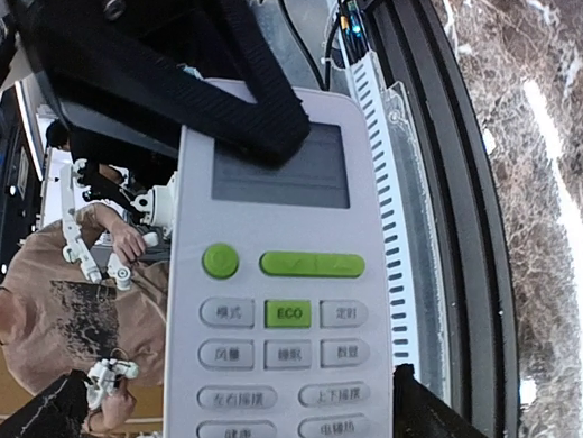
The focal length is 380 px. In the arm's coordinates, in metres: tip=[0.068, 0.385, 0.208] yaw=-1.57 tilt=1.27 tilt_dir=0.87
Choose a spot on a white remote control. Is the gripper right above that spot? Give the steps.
White remote control: at (277, 376)
Where the gripper would land: (553, 320)
Error right in the image: about 0.019 m (measured in the arm's xy plane; from this camera angle, the point appears left of the landing spot)
Error up in the image: about 0.011 m (measured in the arm's xy plane; from this camera angle, the point appears below the landing spot)
Image right, in the arm's axes = (cos(yaw), sin(yaw)) = (cos(-1.57), sin(-1.57)) = (0.001, -1.000)
Image up, in the arm's axes = (-sin(yaw), cos(yaw)) = (1.000, 0.001)
Move = error right * image right + error up * image up = 0.019 * (0.001, -1.000) + 0.011 * (1.000, 0.001) = (0.011, -0.019) m
Goal = tip + move = (0.068, 0.385) + (0.011, -0.019) = (0.079, 0.366) m
Length of the move = sqrt(0.011^2 + (-0.019)^2) = 0.022 m
Lined up (within 0.02 m)? 0.022 >= 0.02, so no
